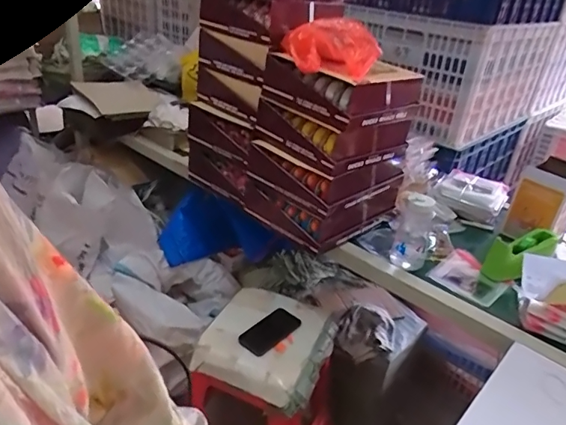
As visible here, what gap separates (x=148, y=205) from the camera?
202.0cm

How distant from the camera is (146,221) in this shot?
5.966 ft

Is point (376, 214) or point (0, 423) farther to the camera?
point (376, 214)

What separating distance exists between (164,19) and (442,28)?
5.377 feet

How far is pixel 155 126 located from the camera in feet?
5.875

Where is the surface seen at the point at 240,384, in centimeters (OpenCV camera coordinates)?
(-10.2, 41.6, 113.8)

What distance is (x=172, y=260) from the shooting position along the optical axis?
5.356 feet

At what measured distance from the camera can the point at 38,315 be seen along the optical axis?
0.239 m

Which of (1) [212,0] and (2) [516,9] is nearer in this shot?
(1) [212,0]

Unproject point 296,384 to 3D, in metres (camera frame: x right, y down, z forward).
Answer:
(0.031, 0.408, 1.117)

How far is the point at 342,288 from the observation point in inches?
64.74

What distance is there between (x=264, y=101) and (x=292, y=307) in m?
0.567

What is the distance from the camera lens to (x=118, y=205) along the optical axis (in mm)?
1802

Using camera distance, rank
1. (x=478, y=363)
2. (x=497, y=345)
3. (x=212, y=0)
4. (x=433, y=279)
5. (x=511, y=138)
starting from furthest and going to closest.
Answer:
(x=511, y=138) → (x=478, y=363) → (x=212, y=0) → (x=433, y=279) → (x=497, y=345)

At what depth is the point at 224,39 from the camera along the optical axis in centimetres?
131.8

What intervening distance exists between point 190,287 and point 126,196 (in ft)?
1.465

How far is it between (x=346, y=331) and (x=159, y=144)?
0.964 m

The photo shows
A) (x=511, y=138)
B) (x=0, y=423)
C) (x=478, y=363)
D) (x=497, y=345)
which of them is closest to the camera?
(x=0, y=423)

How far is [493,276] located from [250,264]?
2.700 ft

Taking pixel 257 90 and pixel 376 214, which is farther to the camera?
pixel 376 214

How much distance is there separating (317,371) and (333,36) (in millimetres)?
802

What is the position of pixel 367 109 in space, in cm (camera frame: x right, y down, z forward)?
(22.0, -26.9, 123.2)

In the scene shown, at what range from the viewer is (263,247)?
177.1 cm
